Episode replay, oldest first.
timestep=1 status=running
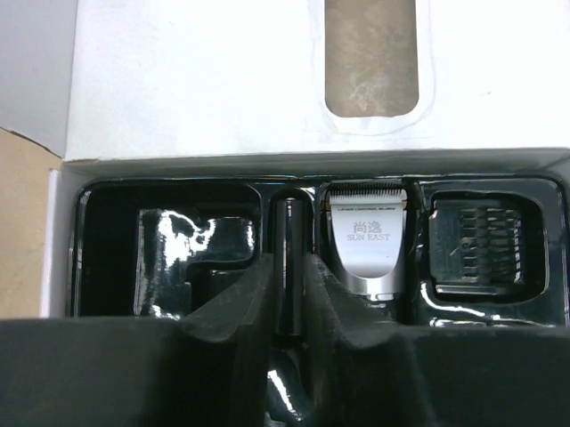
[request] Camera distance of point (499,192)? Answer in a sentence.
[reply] Point (499,192) has a depth from the camera of 166mm.
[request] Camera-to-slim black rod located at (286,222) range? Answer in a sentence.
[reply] The distance from the camera to the slim black rod located at (286,222) is 182mm.
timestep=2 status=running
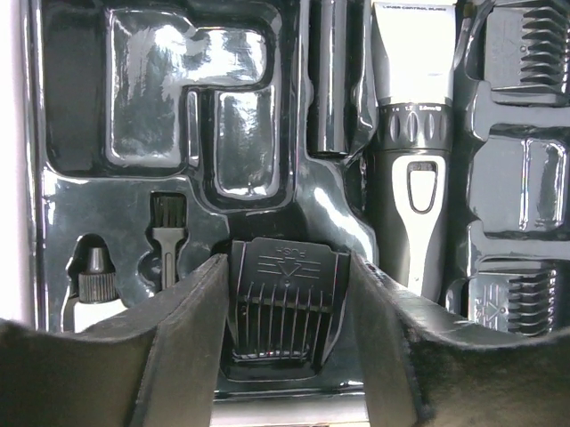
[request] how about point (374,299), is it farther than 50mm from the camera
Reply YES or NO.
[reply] YES
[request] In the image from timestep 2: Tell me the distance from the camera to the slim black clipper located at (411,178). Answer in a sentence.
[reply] From the lens, the slim black clipper located at (411,178) is about 153mm away.
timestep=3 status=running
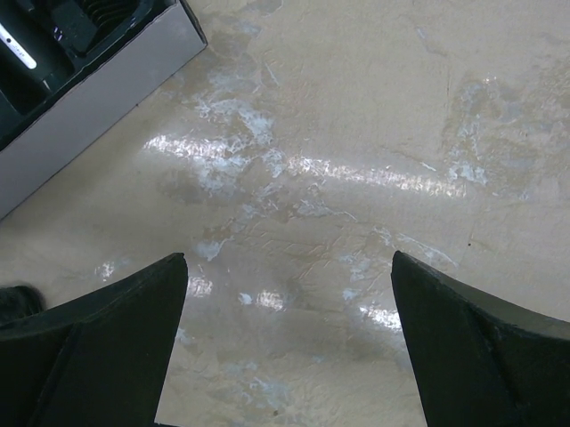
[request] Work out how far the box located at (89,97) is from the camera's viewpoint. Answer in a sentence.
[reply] The camera is separated from the box located at (89,97) by 221mm.
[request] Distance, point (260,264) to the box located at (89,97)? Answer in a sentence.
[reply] The distance separating point (260,264) and the box located at (89,97) is roughly 160mm.
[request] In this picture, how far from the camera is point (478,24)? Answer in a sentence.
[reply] Relative to the camera, point (478,24) sits at a depth of 257mm.
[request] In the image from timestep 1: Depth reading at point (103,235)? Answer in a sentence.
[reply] The distance between the lens and point (103,235) is 208mm.
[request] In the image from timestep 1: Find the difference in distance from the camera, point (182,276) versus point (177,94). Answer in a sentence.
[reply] From the camera, point (182,276) is more distant than point (177,94) by 44mm.
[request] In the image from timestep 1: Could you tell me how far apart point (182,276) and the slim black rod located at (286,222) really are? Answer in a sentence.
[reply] A straight line from point (182,276) to the slim black rod located at (286,222) would be 89mm long.
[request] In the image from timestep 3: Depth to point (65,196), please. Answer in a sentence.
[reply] The scene depth at point (65,196) is 268mm.
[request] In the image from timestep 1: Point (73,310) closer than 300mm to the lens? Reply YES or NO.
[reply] YES
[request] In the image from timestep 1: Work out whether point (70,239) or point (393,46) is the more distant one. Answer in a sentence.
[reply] Between point (393,46) and point (70,239), the one that lies farther from the camera is point (393,46).
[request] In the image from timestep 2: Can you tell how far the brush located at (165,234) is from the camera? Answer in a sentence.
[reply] Measured from the camera, the brush located at (165,234) is 145mm away.
